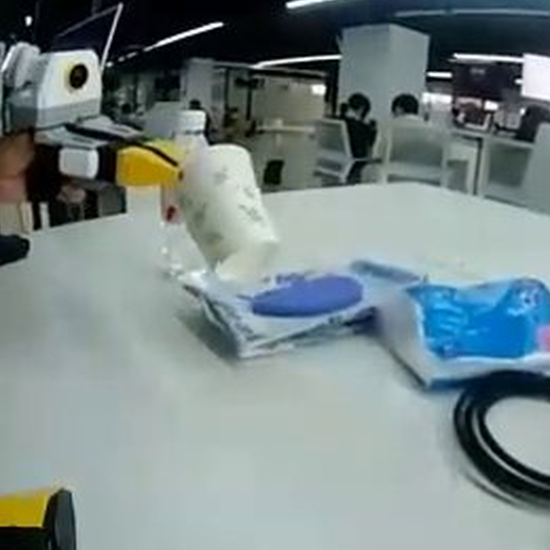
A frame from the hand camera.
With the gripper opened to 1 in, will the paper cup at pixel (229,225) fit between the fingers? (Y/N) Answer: N
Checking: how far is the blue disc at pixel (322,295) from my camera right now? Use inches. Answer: About 16.4 in
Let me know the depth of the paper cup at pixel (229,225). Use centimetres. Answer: About 31.5 cm
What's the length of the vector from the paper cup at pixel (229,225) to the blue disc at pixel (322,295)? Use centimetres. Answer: About 13.1 cm
